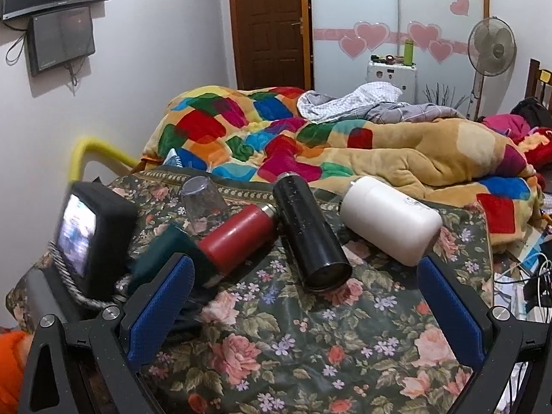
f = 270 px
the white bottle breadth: 79 millimetres
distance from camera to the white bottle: 328 millimetres
